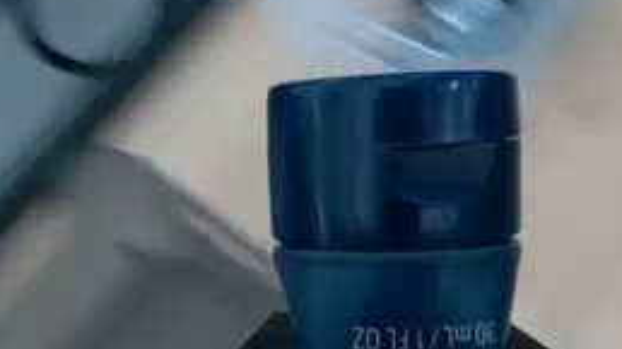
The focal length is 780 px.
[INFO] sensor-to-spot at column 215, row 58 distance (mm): 431
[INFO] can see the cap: yes
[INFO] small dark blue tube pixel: column 396, row 234
